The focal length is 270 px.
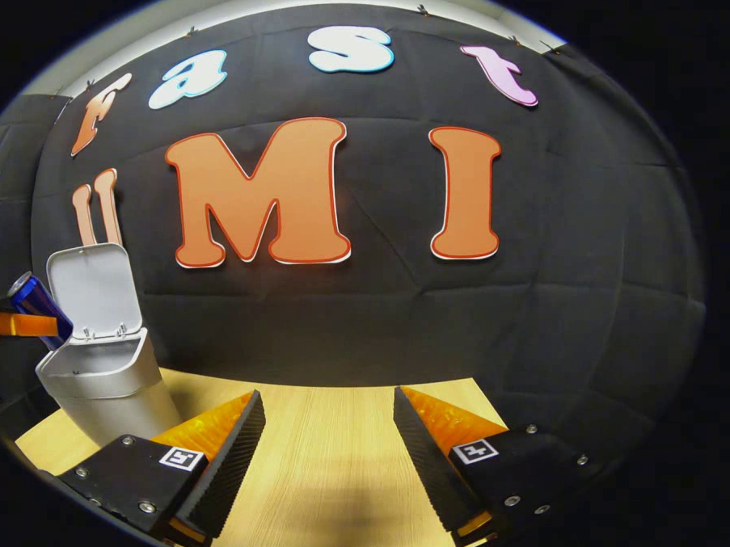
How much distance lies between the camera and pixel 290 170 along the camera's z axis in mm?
401

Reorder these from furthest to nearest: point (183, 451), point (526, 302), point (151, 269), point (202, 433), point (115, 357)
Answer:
point (526, 302) → point (151, 269) → point (115, 357) → point (202, 433) → point (183, 451)

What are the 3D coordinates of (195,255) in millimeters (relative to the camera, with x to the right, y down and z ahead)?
(-327, -42, 428)

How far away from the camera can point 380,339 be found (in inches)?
20.57

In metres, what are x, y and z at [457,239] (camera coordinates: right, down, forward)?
(0.176, -0.072, 0.470)

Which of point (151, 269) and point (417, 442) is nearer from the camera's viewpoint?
point (417, 442)

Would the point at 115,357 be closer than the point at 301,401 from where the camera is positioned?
Yes

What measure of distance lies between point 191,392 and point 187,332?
6.97 inches

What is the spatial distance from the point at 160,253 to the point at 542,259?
0.841m

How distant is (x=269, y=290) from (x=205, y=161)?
1.025 feet

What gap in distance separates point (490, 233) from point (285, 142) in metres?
0.425

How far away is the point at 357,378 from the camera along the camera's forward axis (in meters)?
0.553

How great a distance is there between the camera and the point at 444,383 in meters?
0.582

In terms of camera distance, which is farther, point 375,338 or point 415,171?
point 375,338

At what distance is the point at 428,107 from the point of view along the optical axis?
15.39 inches

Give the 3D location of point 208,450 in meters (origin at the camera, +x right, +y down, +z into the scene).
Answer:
(-0.057, 0.079, 0.065)

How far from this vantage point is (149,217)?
396 millimetres

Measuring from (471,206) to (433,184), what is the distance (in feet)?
0.289

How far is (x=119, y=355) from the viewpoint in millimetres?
310

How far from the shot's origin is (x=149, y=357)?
10.73 inches

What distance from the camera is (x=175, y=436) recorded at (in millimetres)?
67

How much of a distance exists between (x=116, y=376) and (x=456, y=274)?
1.932 ft

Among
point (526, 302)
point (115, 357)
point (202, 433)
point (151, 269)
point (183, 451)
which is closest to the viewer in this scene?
point (183, 451)
